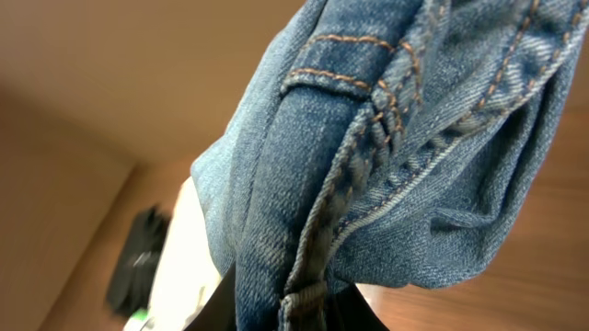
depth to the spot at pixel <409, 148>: 3.1 in
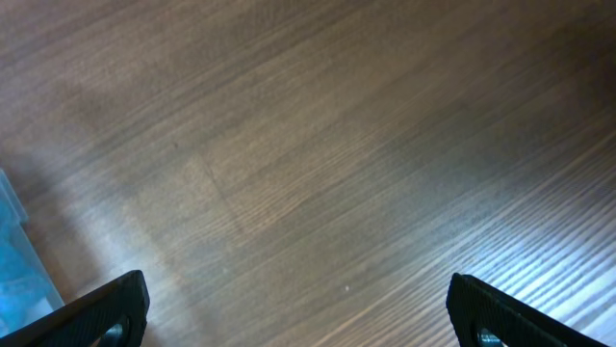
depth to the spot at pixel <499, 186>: 12.5 in
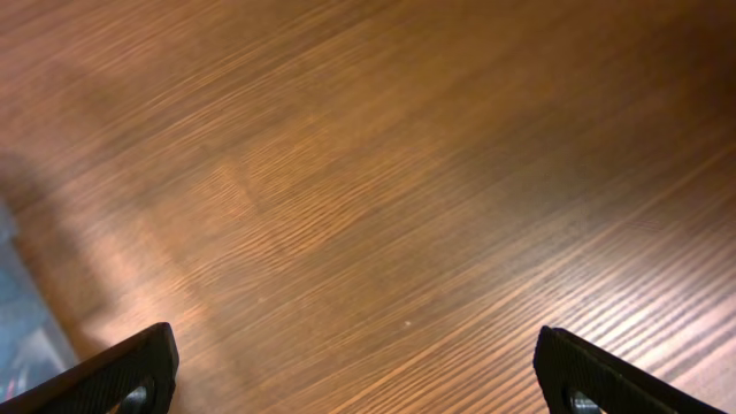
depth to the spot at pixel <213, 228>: 11.8 in
